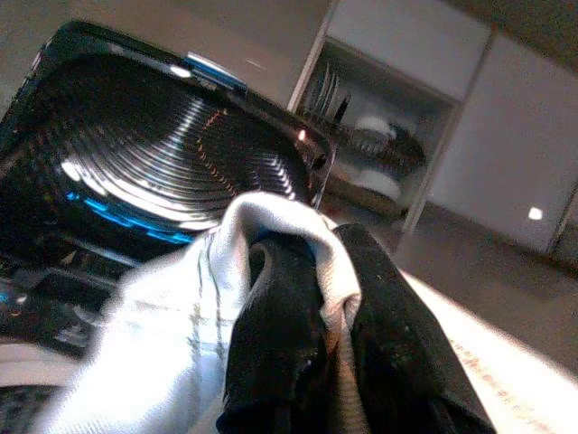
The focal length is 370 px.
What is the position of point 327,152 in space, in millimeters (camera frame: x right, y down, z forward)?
(72, -110, 678)

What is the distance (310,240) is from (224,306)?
28 mm

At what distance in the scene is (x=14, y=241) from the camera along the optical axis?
0.503 meters

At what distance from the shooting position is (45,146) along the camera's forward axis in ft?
1.685

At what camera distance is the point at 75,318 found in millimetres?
525

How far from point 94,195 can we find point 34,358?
0.240 metres

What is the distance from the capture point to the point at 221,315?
8.7 cm

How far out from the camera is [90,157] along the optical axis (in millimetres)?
537

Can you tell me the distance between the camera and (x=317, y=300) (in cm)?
6.5

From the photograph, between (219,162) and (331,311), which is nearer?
(331,311)

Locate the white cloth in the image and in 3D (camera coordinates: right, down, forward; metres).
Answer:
[181,334], at (-0.026, 0.030, 0.089)

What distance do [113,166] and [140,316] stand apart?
519 millimetres

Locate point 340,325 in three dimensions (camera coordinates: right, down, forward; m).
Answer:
(0.009, 0.020, 0.064)

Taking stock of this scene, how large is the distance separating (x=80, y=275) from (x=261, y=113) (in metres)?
0.381

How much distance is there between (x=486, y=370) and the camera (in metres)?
0.079

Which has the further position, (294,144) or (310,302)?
(294,144)

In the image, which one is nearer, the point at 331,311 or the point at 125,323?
the point at 331,311

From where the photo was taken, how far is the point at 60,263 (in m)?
0.529
